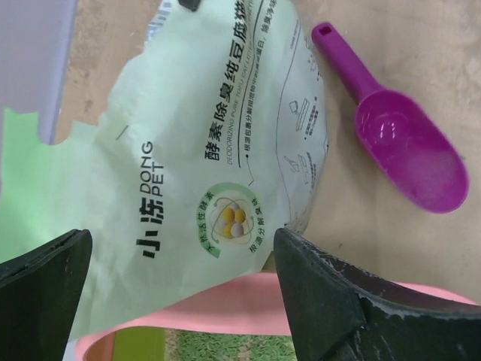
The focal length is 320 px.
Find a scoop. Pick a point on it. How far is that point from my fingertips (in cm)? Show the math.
Where the fingertips would meet: at (181, 238), depth: about 14.8 cm
Scoop: at (409, 147), depth: about 29.8 cm
Forward = object depth - fingertip depth = 29.8 - 14.8 = 15.0 cm
Right of the fingertips: about 20.4 cm
Down from the fingertips: about -5.9 cm
Distance = sqrt(forward^2 + right^2 + down^2) = sqrt(15.0^2 + 20.4^2 + (-5.9)^2) = 26.0 cm
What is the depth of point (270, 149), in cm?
22.3
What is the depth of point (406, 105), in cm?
29.4
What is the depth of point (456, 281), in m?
0.286
